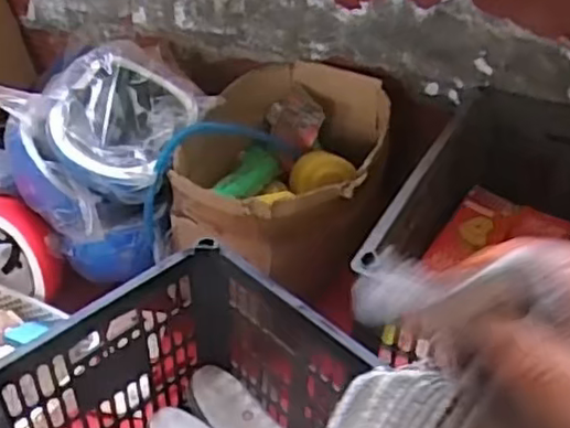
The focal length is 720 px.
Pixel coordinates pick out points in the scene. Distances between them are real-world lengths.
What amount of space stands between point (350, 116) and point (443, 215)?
0.239m

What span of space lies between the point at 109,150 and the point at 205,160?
26.5 centimetres

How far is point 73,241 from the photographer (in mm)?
1058

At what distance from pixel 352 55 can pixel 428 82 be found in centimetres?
13.8

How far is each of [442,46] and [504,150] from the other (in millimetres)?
202

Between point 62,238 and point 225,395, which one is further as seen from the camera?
point 62,238

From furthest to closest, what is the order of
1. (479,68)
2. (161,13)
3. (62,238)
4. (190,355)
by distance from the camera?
1. (161,13)
2. (479,68)
3. (62,238)
4. (190,355)

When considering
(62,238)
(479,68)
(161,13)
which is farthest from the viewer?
(161,13)

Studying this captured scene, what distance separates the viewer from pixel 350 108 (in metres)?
1.278

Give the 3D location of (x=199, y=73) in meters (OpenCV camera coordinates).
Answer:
(-0.162, -0.265, 1.359)

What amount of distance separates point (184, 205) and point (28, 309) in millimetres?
313

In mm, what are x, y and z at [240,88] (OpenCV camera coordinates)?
(-78, -221, 1279)

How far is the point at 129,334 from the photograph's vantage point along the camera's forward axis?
870 mm

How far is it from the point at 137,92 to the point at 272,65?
24.8 cm

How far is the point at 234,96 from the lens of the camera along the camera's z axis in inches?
50.20

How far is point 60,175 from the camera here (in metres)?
1.047

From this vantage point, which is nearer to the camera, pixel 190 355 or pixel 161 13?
pixel 190 355

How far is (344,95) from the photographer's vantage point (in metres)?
1.271

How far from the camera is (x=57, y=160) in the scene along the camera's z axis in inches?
41.23

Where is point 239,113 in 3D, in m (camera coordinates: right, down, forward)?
(-0.081, -0.181, 1.300)

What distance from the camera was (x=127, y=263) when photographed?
3.545 feet

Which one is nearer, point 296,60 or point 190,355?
point 190,355

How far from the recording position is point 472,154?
1.239 metres
